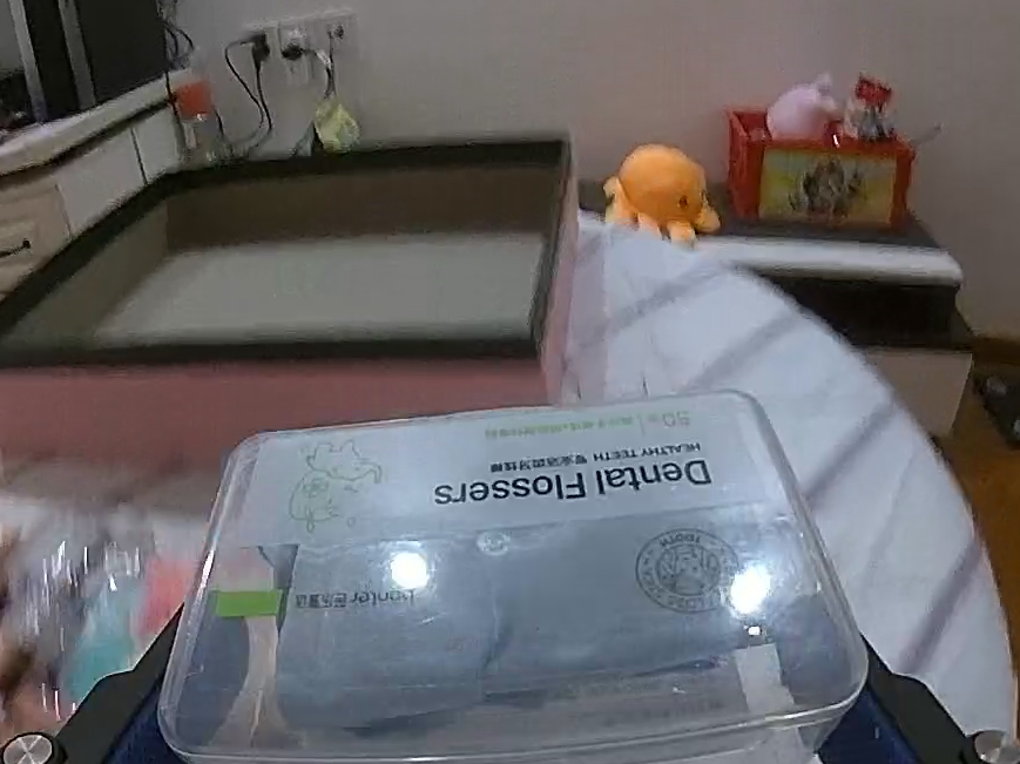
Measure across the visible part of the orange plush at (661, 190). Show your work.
Real size ≈ 17.7 cm
Edges: (611, 177), (712, 204)
Apparent size = √((712 - 611)² + (204 - 177)²) = 105 px
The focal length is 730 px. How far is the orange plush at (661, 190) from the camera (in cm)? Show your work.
Distance from the camera = focal length × real size / apparent size = 730 × 17.7 / 105 = 123.1 cm
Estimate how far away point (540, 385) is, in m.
0.234
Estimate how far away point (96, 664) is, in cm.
16.3
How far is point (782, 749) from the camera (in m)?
0.081
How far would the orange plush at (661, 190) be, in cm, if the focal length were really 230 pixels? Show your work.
Distance from the camera = focal length × real size / apparent size = 230 × 17.7 / 105 = 38.8 cm
